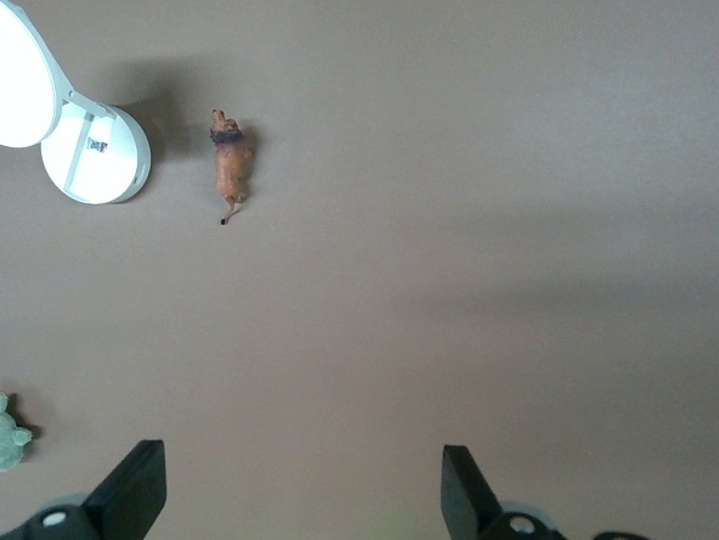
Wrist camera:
In the wrist camera view, aligning the jaws with the small brown lion statue takes a move of 10 centimetres to the left and 18 centimetres up.
The approach-axis offset between the TCP and the small brown lion statue is 37 centimetres.
